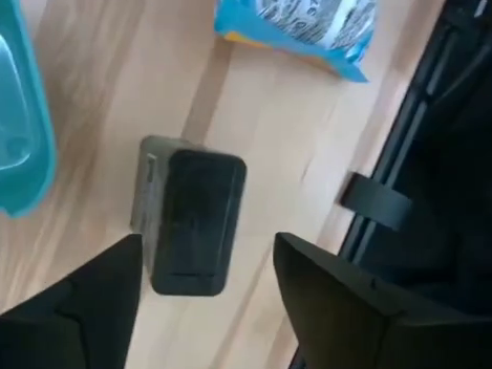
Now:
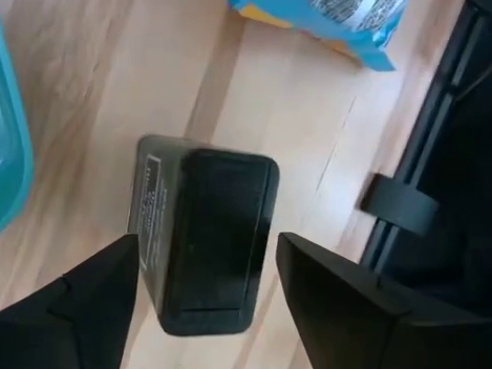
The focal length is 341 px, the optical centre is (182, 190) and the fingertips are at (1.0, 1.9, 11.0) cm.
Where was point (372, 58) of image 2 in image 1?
[347, 71]
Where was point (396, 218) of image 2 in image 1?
[372, 214]
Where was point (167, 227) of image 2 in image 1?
[158, 211]
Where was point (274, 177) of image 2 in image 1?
[241, 174]
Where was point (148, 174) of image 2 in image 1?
[147, 169]
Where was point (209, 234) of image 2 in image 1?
[189, 215]
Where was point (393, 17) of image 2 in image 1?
[364, 37]
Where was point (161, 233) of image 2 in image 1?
[154, 215]
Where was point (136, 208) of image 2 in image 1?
[139, 197]
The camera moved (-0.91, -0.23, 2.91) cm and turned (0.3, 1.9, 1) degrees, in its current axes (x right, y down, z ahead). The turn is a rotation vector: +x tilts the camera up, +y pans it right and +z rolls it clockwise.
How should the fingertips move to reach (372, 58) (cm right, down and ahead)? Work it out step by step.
In image 1: (347, 71)
Lens distortion: small
With the camera's turn undone = (347, 71) rotated by (-0.3, -1.9, -1) degrees = (331, 72)
Disparity in x = 331 − 372 = -41 px
Pixels from centre = 331 − 182 = 149 px
Depth = (focal length × move right − pixels from centre × move ahead) / disparity = (341 × (-0.91) − 149 × 2.91) / (-41) = (-310.31 − 433.59) / (-41) = -743.9 / (-41) = 18.1 cm
Right of the camera = (x − centre x) × depth / focal length = (372 − 182) × 18.1 / 341 = 10.1 cm
Down from the camera = (y − centre y) × depth / focal length = (58 − 190) × 18.1 / 341 = -7.0 cm
From the fingertips = (right, down, depth) − fingertips = (10.1, -7.0, 18.1) − (1.0, 1.9, 11.0) = (9.1, -8.9, 7.1) cm
Between the fingers? no
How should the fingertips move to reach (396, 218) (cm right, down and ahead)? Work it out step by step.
In image 1: (372, 214)
Lens distortion: small
With the camera's turn undone = (372, 214) rotated by (-0.3, -1.9, -1) degrees = (358, 212)
Disparity in x = 358 − 396 = -38 px
Pixels from centre = 358 − 182 = 176 px
Depth = (focal length × move right − pixels from centre × move ahead) / disparity = (341 × (-0.91) − 176 × 2.91) / (-38) = (-310.31 − 512.16) / (-38) = -822.47 / (-38) = 21.6 cm
Right of the camera = (x − centre x) × depth / focal length = (396 − 182) × 21.6 / 341 = 13.6 cm
Down from the camera = (y − centre y) × depth / focal length = (218 − 190) × 21.6 / 341 = 1.8 cm
From the fingertips = (right, down, depth) − fingertips = (13.6, 1.8, 21.6) − (1.0, 1.9, 11.0) = (12.6, -0.1, 10.6) cm
Between the fingers? no
